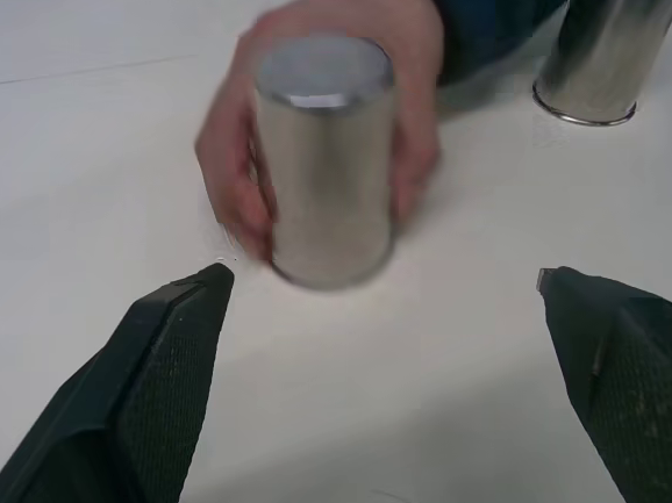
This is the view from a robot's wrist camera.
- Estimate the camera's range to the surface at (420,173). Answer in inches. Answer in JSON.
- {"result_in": 7.5}
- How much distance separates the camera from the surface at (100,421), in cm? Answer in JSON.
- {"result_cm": 5.8}
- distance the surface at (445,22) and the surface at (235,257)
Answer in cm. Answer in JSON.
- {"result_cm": 14.3}
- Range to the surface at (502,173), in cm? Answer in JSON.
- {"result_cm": 22.7}
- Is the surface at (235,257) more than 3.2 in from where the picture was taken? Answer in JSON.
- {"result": true}
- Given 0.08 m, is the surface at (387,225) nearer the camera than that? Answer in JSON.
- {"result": false}
